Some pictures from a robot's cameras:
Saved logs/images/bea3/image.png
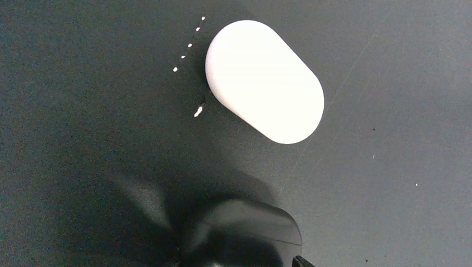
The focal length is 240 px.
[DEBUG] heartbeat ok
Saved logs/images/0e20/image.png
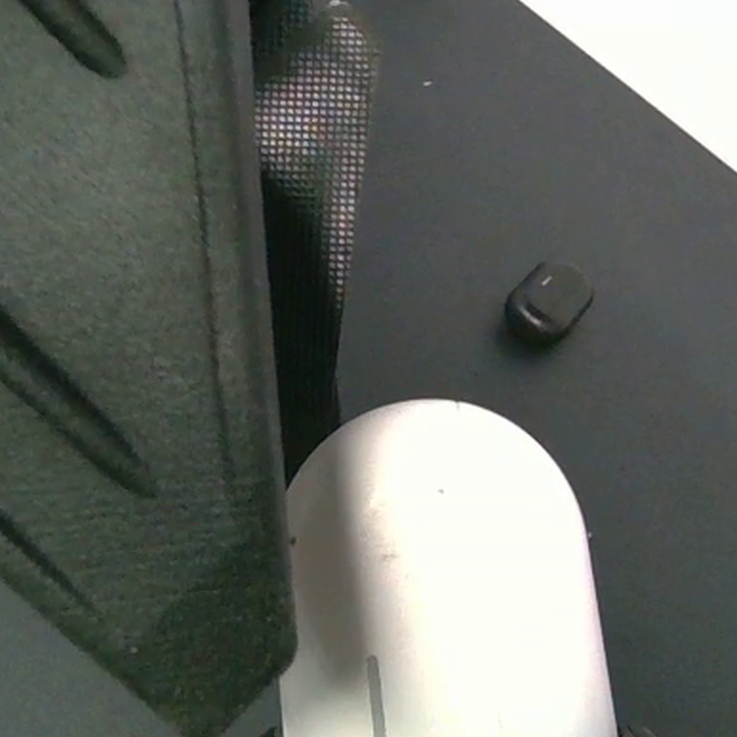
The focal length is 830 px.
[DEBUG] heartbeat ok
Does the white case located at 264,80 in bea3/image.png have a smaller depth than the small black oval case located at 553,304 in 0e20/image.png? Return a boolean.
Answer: True
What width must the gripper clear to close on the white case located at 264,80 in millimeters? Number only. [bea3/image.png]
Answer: 39
